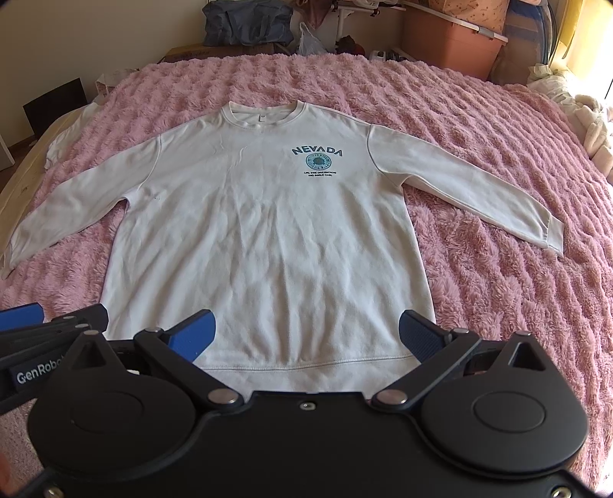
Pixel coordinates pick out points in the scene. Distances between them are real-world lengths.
point column 157, row 108 distance from point column 182, row 167: 31.3 centimetres
point column 182, row 167 distance from lens: 50.6 centimetres
point column 133, row 34 distance from viewpoint: 123.2 centimetres
